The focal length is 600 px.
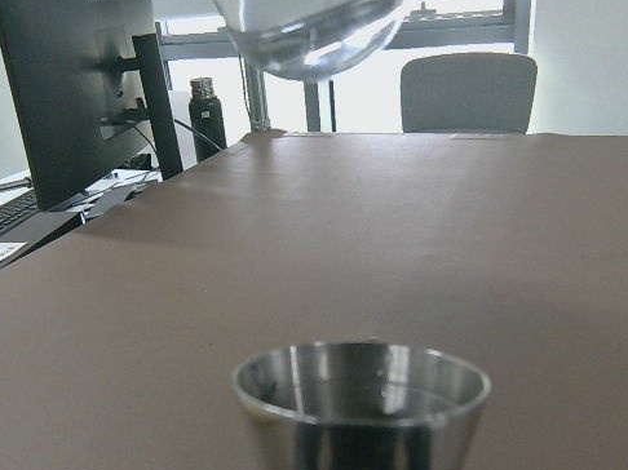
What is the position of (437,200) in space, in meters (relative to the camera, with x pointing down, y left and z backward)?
(-0.047, -0.169, -0.830)

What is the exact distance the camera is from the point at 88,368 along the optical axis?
1.674ft

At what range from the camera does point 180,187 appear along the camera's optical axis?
98.1 centimetres

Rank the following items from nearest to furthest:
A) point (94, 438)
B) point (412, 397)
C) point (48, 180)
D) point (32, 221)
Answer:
point (412, 397) < point (94, 438) < point (48, 180) < point (32, 221)

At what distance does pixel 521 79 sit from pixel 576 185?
1282mm

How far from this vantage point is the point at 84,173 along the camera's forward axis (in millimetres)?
921

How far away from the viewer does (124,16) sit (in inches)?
41.67

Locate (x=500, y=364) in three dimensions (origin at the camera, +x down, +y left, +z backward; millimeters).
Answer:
(103, -147, -473)

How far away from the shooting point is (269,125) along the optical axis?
1.302 m

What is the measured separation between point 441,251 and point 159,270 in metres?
0.322

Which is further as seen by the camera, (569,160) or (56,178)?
(569,160)

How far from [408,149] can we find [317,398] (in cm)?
101.2

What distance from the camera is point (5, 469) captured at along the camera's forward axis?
0.402m

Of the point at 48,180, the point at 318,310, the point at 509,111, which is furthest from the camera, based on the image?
the point at 509,111

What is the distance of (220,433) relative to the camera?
421mm

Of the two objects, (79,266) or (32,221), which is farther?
(32,221)

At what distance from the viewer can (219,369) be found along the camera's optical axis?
0.494 meters

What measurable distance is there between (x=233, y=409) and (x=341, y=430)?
0.377 m

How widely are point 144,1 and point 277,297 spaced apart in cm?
78.7

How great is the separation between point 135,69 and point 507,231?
26.86 inches

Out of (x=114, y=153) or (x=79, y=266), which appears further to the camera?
(x=114, y=153)

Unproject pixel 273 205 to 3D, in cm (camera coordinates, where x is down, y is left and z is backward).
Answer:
(-4.2, 5.9, -86.6)

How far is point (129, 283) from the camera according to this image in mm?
664
